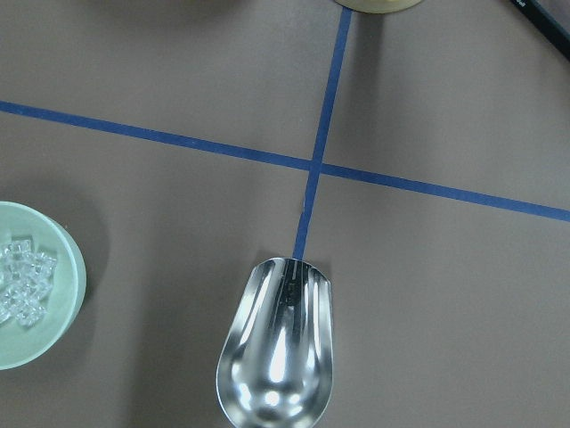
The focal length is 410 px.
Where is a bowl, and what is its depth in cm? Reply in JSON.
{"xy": [22, 343], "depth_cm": 37.0}
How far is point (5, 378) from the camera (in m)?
0.387
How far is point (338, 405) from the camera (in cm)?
38.7
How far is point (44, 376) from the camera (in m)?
0.386
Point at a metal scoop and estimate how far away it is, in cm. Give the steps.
Location: (273, 376)
Edge pixels: (225, 342), (331, 342)
Span in pixels = 331 - 225 = 106 px
Actual span: about 9.5 cm
Distance from the camera = focal length * actual span / span in pixels = 410 * 9.5 / 106 = 36.7 cm
